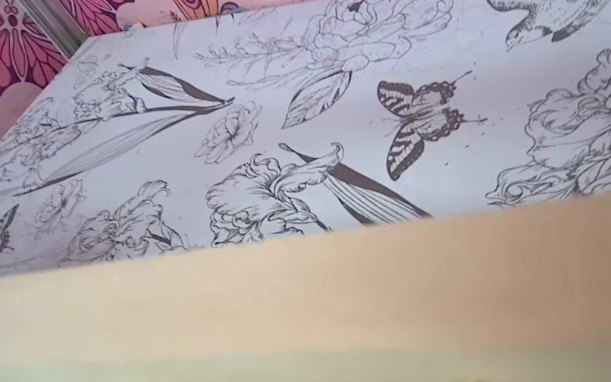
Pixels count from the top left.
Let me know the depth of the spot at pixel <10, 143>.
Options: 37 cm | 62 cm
62 cm
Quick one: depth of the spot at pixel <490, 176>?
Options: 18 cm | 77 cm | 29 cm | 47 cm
29 cm
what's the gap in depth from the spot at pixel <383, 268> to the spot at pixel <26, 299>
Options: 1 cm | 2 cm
2 cm
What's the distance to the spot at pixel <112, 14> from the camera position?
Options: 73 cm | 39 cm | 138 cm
73 cm
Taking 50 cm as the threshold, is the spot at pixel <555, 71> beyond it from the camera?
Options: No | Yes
No
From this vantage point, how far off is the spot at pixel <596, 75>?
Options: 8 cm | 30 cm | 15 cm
30 cm
